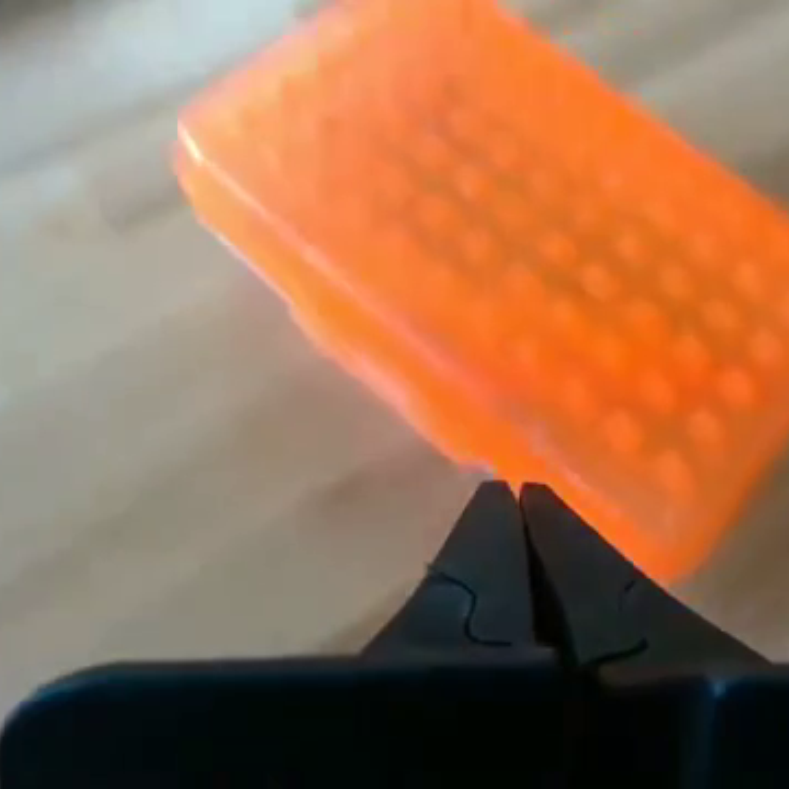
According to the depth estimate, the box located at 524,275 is 213 millimetres from the camera.
